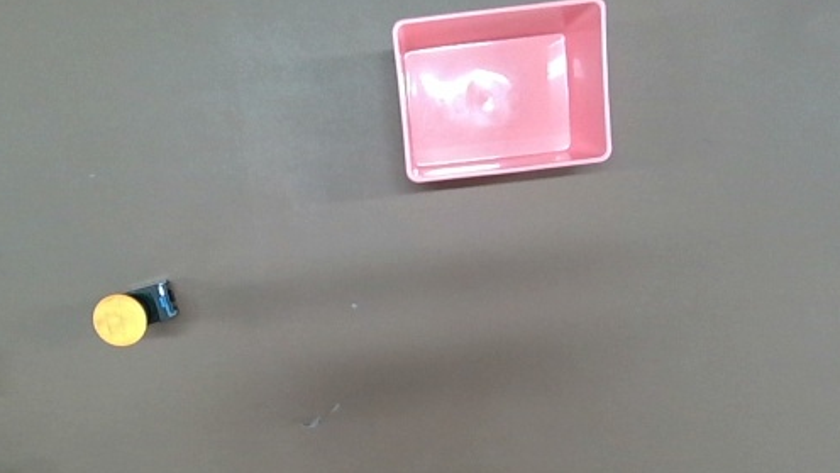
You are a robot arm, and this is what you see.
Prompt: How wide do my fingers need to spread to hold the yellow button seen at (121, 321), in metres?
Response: Approximately 0.038 m.

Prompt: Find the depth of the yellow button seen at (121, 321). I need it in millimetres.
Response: Approximately 477 mm.

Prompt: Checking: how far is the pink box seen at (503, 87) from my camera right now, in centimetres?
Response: Approximately 51.4 cm.

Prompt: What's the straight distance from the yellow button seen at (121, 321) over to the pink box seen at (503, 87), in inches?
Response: Approximately 13.5 in.

